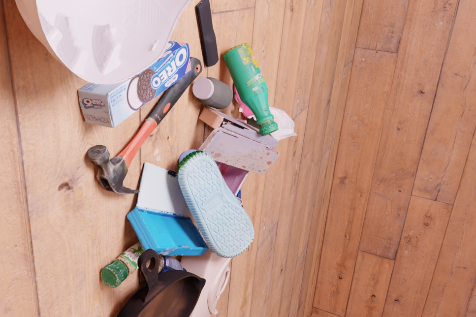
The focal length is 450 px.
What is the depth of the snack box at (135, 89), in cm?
71.4
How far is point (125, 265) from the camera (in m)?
0.791
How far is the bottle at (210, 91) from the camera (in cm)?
96.2
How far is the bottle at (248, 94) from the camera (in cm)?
102.8
